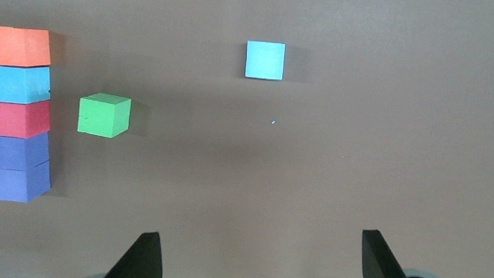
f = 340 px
What's the depth to the blue block at 265,56 (millimeters)? No need to be exact. Tell me briefly. -> Close to 552 mm.
Robot, how far up or down in your own frame do you need to shift to line up with the blue block at 265,56 (millimeters)? No need to be exact. Answer in a sentence. -> That's 105 mm up, gripper frame.
